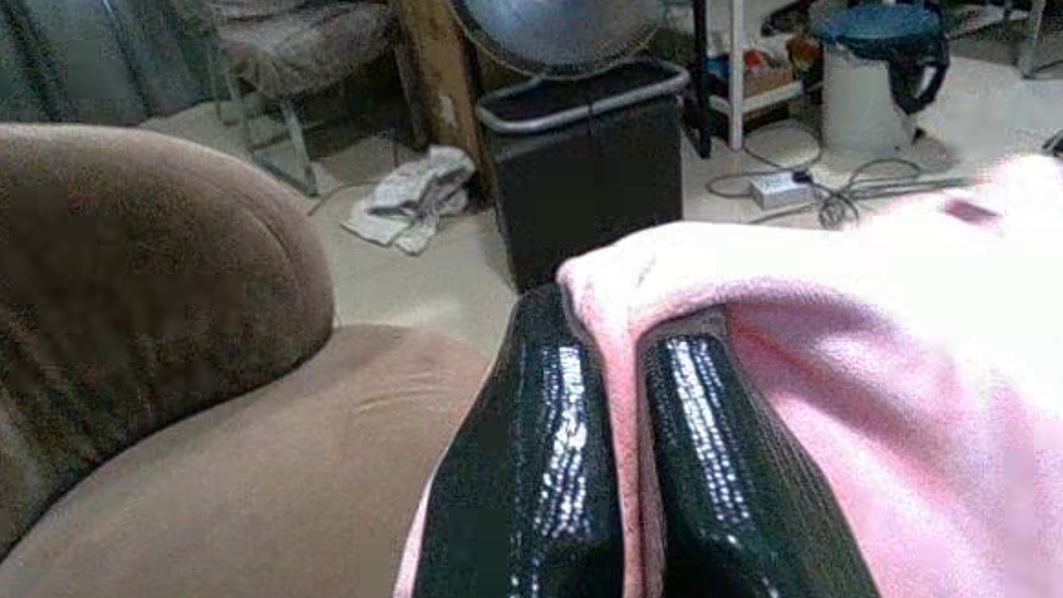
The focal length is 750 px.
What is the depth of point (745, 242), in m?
0.103
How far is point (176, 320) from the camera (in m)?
0.694
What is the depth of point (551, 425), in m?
0.065
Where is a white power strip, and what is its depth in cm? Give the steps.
Location: (774, 191)
Edges: (753, 195), (808, 184)
Apparent span = √((808 - 753)² + (195 - 184)²) = 56 px
True span ≈ 12.2 cm
Depth = focal length × true span / apparent span = 750 × 12.2 / 56 = 163.4 cm
